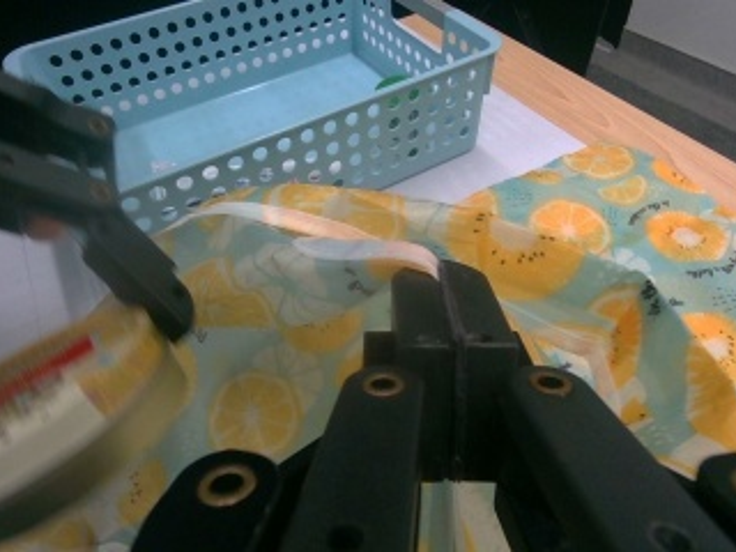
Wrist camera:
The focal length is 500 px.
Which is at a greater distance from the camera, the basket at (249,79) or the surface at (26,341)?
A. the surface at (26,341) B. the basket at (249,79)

B.

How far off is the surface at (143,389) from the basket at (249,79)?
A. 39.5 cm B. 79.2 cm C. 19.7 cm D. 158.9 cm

A.

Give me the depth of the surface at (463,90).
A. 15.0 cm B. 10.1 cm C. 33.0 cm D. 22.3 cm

C.

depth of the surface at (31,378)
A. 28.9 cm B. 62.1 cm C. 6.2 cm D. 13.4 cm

D.

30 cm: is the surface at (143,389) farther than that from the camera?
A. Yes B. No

B.

